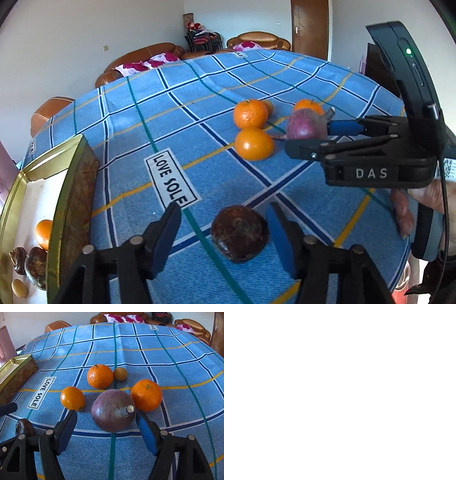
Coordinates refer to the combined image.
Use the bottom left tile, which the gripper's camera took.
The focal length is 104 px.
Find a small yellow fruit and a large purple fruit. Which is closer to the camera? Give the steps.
Small yellow fruit: at (120, 374), depth ≈ 17.8 cm
Large purple fruit: at (113, 410), depth ≈ 9.9 cm
Depths: 9.9 < 17.8
Closer: large purple fruit
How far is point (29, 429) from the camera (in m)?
0.106
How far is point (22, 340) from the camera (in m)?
1.669
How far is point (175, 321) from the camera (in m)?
2.426
